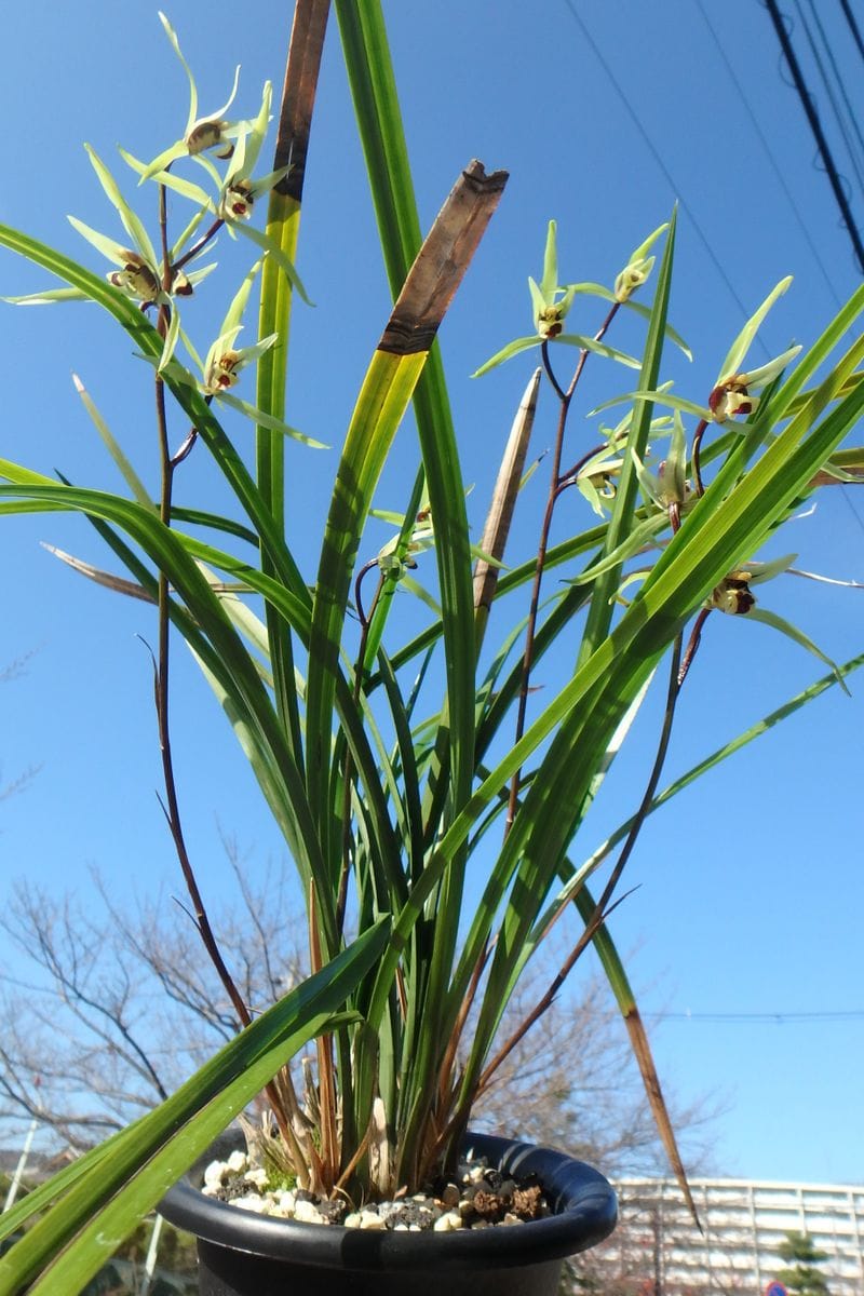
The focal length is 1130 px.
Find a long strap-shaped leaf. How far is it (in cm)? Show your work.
Pixel: (380, 436)
Endpoints: (323, 825), (473, 162)
Size in pixels = sqrt((473 - 323)^2 + (825 - 162)^2) = 680 px
True size: about 23.1 cm
Distance from the camera = focal length * true size / size in pixels = 1130 * 23.1 / 680 = 38.4 cm
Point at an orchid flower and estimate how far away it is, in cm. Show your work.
Pixel: (194, 123)
Endpoints: (164, 15), (197, 156)
Size in pixels = sqrt((197 - 164)^2 + (156 - 15)^2) = 145 px
True size: about 5.3 cm
Distance from the camera = focal length * true size / size in pixels = 1130 * 5.3 / 145 = 41.3 cm
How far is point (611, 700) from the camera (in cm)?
40.7
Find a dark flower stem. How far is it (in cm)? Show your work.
Pixel: (161, 685)
Endpoints: (161, 186), (291, 1145)
Size in pixels = sqrt((291 - 161)^2 + (1145 - 186)^2) = 968 px
True size: about 35.5 cm
Distance from the camera = focal length * true size / size in pixels = 1130 * 35.5 / 968 = 41.4 cm
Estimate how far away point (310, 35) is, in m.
0.39
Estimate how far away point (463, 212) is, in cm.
33.7
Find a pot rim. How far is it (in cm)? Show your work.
Pixel: (427, 1246)
Endpoints: (174, 1224), (617, 1212)
Size in pixels = sqrt((617 - 174)^2 + (1224 - 1212)^2) = 443 px
True size: about 13.9 cm
Distance from the camera = focal length * true size / size in pixels = 1130 * 13.9 / 443 = 35.5 cm
